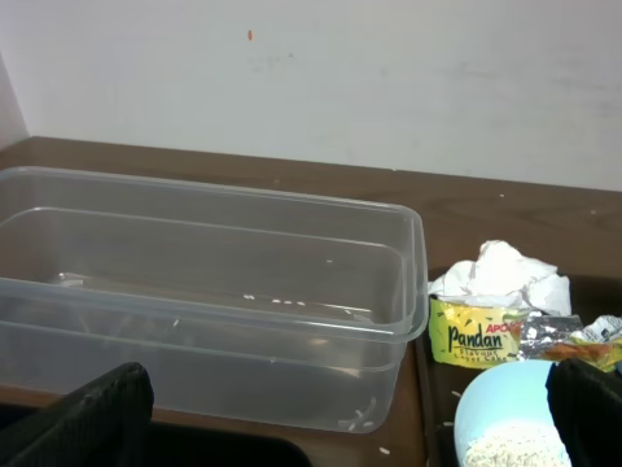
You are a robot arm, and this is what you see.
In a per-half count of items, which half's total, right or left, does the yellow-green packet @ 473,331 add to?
right
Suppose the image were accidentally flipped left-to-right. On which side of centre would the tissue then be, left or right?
left
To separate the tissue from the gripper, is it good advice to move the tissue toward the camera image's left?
no
